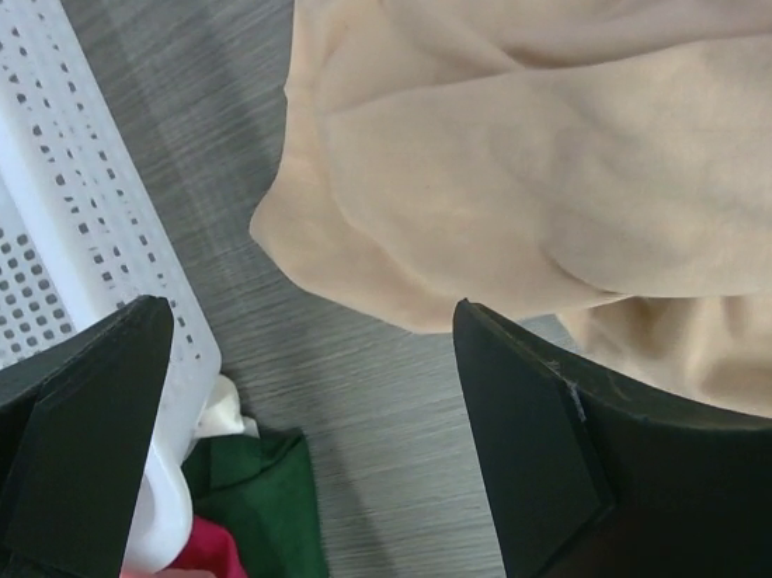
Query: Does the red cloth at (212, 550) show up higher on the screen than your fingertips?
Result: no
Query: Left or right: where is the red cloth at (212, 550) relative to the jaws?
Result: left
